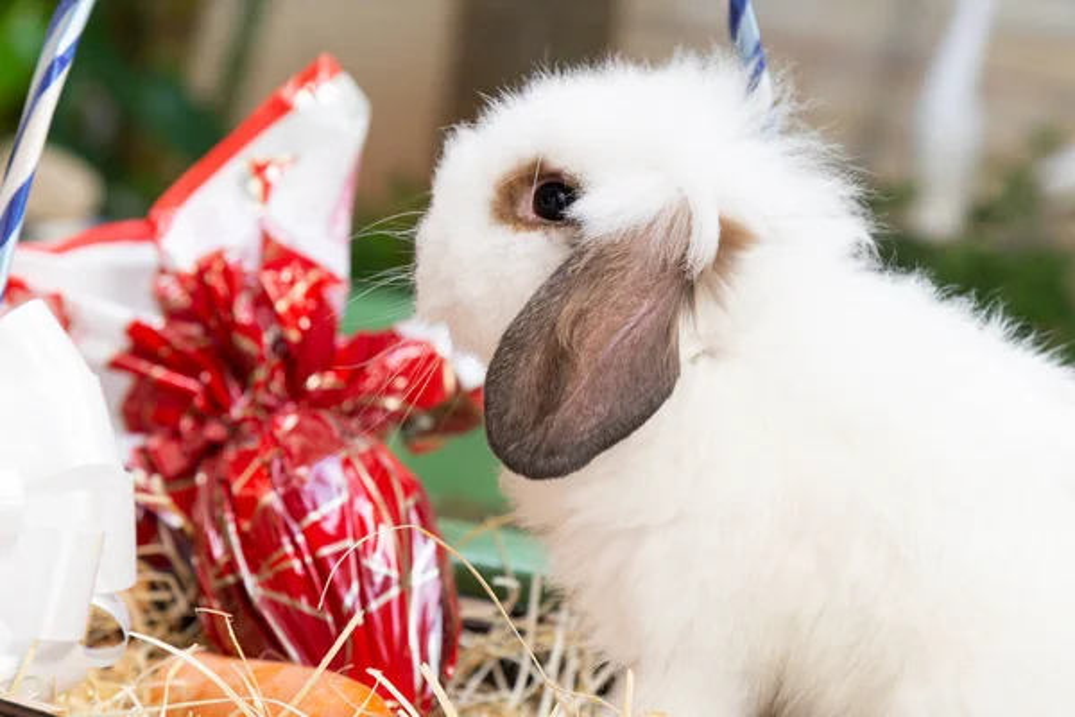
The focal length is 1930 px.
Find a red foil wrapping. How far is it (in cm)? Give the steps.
Location: (296, 468)
Edge pixels: (203, 260), (418, 705)
Apparent size = √((418 - 203)² + (705 - 260)²) = 494 px
Real size ≈ 14.0 cm
Depth = focal length × real size / apparent size = 1930 × 14.0 / 494 = 54.7 cm
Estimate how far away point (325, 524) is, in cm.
52.6
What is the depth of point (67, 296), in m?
0.55
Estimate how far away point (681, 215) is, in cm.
42.4
